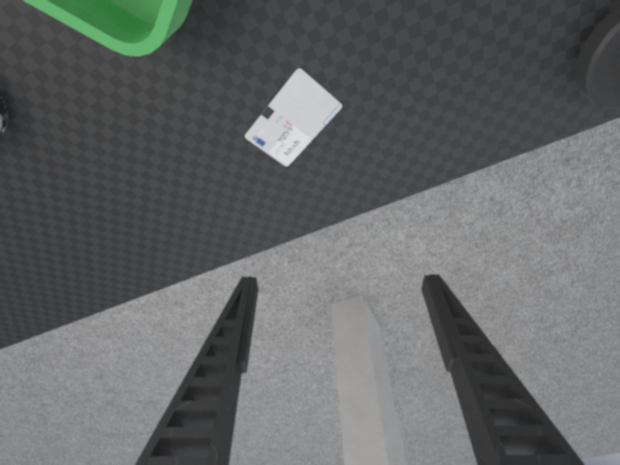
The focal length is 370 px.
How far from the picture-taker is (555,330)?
76.28 inches

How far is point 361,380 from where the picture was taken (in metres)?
1.41

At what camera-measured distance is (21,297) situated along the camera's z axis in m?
0.52

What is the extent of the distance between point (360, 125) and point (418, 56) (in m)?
0.08

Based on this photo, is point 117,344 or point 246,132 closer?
point 246,132

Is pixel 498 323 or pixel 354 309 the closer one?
pixel 354 309

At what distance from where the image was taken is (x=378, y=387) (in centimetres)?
139.1

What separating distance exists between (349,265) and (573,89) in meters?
1.26

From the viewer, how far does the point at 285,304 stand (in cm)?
173.7

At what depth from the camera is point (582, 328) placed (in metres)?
1.93

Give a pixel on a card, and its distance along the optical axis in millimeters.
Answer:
[294,118], 352 millimeters

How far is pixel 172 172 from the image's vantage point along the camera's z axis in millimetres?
389

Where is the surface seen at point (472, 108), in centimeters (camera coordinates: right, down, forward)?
(15.5, -11.8, 35.1)

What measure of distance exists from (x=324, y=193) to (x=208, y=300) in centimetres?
142.9

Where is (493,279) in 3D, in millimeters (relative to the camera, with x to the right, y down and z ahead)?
(830, 212, 1654)

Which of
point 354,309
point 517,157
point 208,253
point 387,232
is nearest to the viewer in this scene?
point 208,253

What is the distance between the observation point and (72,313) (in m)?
0.54

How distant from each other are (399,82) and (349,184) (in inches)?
4.57
